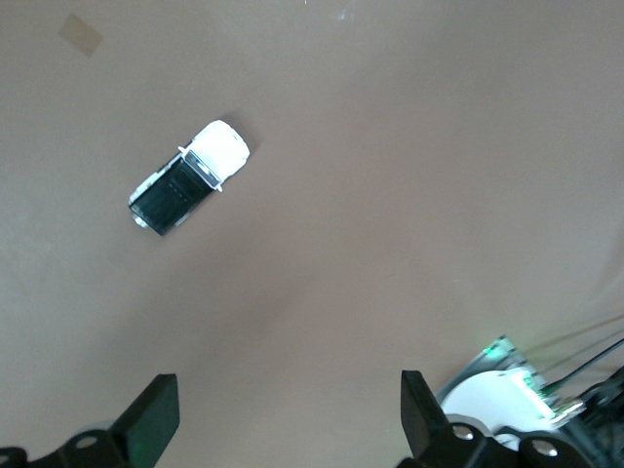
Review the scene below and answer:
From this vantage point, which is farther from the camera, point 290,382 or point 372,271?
point 290,382

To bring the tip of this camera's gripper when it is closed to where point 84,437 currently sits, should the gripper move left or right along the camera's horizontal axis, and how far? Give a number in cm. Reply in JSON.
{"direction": "left", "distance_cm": 5.4}

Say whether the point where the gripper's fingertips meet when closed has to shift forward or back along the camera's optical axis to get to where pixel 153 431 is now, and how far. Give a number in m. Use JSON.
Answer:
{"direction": "back", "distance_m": 0.036}

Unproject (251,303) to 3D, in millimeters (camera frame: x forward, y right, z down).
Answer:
(467, -79, 81)

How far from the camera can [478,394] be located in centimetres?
56.8

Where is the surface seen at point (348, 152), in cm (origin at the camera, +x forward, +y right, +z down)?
(42.6, 3.8, -9.7)

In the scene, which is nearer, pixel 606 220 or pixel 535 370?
pixel 606 220

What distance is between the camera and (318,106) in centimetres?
40.2

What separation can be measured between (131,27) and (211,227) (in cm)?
20.5

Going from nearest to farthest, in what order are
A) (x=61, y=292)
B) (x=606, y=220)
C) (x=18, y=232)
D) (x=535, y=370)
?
(x=18, y=232), (x=61, y=292), (x=606, y=220), (x=535, y=370)

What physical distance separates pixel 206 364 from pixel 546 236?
49.6cm

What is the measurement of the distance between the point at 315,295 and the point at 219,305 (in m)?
0.119

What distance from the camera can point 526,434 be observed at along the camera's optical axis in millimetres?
497

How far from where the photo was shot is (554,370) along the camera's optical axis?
24.86 inches

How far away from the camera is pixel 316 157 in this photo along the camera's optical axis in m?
0.421

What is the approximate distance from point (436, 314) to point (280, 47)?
39.7 centimetres

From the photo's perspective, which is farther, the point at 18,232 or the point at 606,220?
the point at 606,220

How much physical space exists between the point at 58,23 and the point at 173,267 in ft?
0.827

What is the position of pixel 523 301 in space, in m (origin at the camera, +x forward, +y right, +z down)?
(0.561, 0.311, 0.095)

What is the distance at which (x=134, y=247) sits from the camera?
41.3cm

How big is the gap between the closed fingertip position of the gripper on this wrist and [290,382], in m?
0.384

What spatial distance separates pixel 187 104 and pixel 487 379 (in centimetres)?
57.3

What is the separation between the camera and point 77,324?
16.88 inches

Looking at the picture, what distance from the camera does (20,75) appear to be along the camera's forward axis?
338 millimetres

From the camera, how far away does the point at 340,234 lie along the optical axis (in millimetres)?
460

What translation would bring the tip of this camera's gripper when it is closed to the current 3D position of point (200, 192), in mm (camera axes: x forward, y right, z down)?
(210, -103, -108)

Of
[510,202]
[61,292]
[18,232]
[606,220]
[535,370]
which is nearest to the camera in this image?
[18,232]
